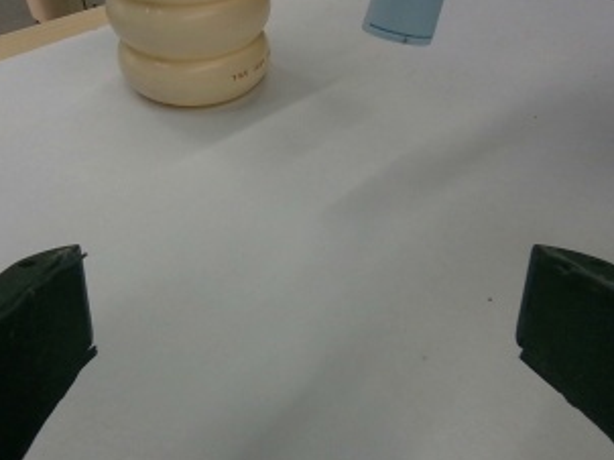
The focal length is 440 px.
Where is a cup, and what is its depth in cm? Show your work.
Location: (188, 45)
Opposite edges: (118, 45), (267, 45)
Size in pixels = 267 − 118 = 149 px
True size ≈ 9.4 cm
Distance from the camera = focal length × true size / size in pixels = 440 × 9.4 / 149 = 27.8 cm
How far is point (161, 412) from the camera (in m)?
0.163
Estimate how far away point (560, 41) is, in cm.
36.2
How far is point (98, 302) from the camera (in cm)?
19.4
